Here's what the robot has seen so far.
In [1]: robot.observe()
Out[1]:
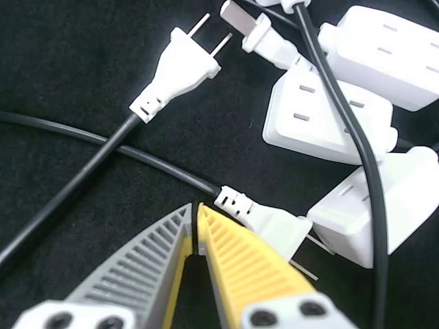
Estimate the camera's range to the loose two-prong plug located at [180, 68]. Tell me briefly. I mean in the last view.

That's 12.4 cm.

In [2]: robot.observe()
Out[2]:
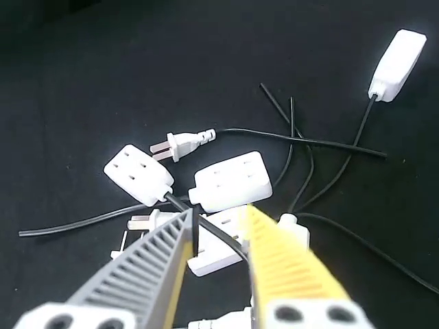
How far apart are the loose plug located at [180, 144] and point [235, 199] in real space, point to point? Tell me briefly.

It comes to 5.9 cm.

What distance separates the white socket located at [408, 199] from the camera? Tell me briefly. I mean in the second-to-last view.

Maybe 11.7 cm.

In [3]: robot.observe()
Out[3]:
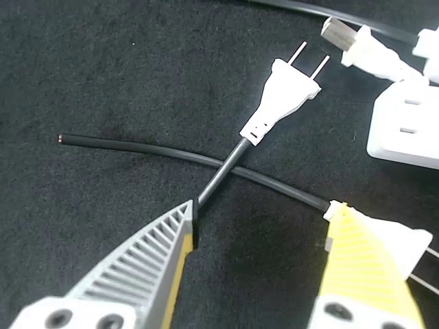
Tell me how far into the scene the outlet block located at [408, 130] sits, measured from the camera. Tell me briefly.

Close to 12.2 cm.

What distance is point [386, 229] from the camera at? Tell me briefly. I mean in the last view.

12.6 cm.

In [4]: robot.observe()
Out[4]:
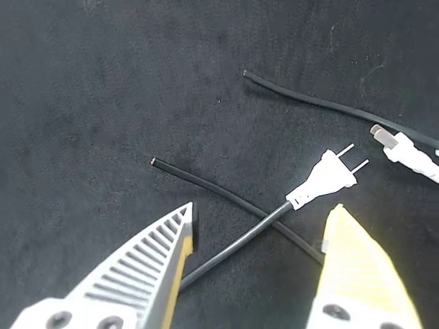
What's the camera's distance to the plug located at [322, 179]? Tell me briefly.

17.9 cm, roughly.

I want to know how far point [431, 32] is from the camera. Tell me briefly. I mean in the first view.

12.9 cm, roughly.

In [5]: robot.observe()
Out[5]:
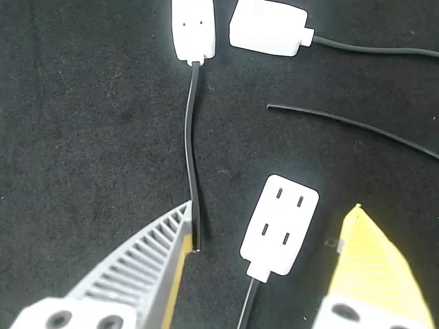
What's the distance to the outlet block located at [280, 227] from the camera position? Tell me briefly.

Estimated at 16.3 cm.

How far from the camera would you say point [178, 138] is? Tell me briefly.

I'd say 20.5 cm.

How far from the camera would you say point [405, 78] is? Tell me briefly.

About 20.6 cm.

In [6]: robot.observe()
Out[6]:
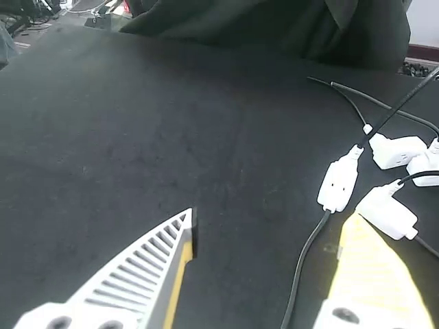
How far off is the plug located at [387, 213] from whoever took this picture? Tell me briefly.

That's 29.7 cm.

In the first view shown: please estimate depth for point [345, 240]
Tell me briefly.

Estimated at 11.7 cm.

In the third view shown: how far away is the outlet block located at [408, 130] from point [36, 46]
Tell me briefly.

That's roughly 18.7 cm.

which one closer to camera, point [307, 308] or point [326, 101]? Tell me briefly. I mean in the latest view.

Point [307, 308] is closest.

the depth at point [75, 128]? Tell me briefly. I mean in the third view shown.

Its depth is about 16.2 cm.

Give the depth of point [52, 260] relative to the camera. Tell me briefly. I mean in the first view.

It's roughly 12.5 cm from the lens.

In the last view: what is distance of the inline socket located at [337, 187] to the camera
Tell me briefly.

30.7 cm, roughly.

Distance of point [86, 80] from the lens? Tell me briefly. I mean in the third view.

16.5 cm from the camera.

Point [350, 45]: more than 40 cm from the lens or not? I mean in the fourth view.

No.

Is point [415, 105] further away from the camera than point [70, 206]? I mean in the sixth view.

Yes.

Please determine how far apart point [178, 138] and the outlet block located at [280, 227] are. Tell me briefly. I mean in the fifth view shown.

Close to 8.7 cm.

